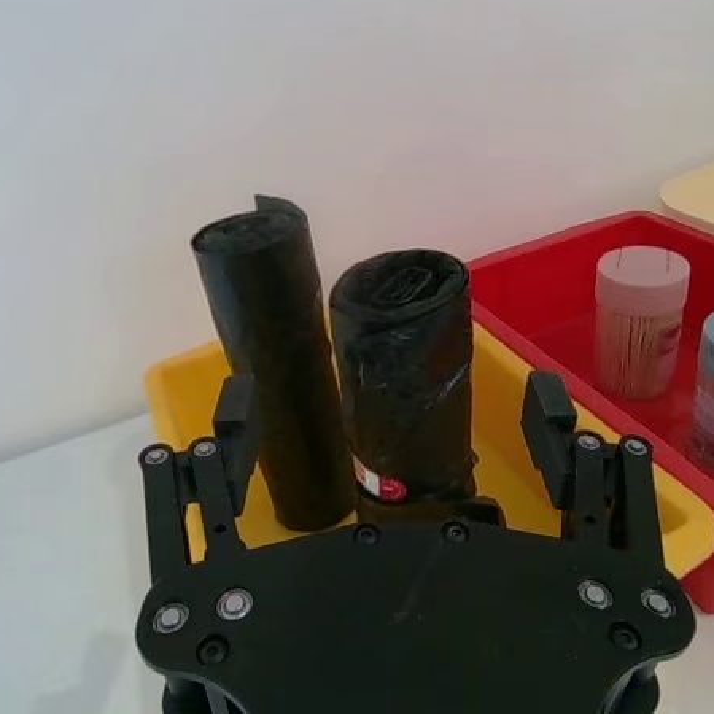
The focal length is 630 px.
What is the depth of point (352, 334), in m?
0.192
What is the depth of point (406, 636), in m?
0.095
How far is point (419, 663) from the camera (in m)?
0.092
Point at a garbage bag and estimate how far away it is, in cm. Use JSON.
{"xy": [403, 371], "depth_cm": 19.4}
